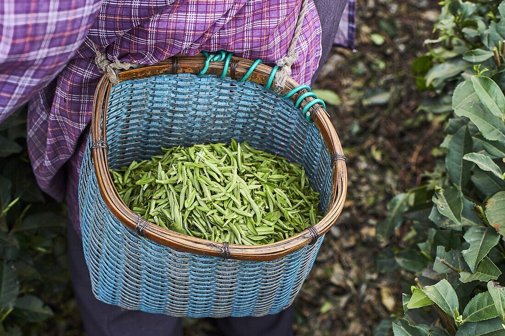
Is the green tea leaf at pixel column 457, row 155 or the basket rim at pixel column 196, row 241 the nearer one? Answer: basket rim
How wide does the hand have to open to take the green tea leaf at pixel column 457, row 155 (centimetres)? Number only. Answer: 3.5
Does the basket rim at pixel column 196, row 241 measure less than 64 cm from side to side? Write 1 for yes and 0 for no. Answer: 1
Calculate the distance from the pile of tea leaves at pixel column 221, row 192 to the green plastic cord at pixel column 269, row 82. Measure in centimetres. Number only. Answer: 14.7
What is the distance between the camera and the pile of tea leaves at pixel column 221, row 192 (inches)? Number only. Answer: 32.9
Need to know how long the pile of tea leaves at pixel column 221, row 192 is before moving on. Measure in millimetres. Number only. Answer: 247
